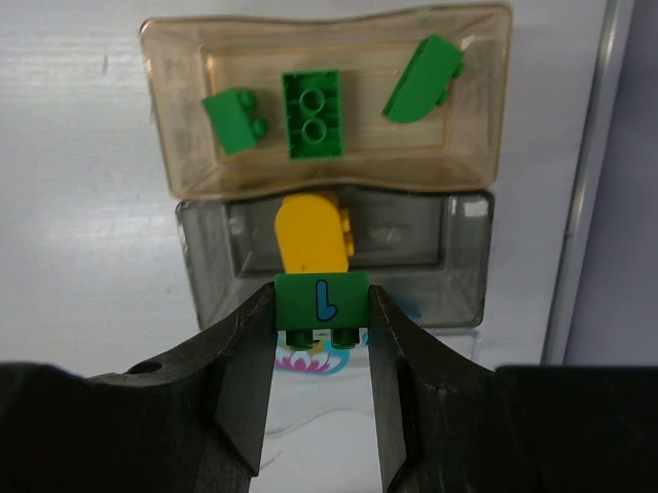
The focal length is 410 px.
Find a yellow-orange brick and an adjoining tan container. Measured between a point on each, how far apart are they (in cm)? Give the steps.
Yellow-orange brick: pixel (314, 231), depth ≈ 23.8 cm
Adjoining tan container: pixel (463, 144), depth ≈ 24.0 cm
Offset in the image plane ≈ 10.3 cm
Depth offset = 24.0 - 23.8 = 0.2 cm
Straight-line distance = √(offset in the image plane² + depth offset²) = √(10.3² + 0.2²) = 10.3 cm
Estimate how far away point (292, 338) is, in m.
0.133
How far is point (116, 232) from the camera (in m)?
0.276
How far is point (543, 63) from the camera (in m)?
0.236
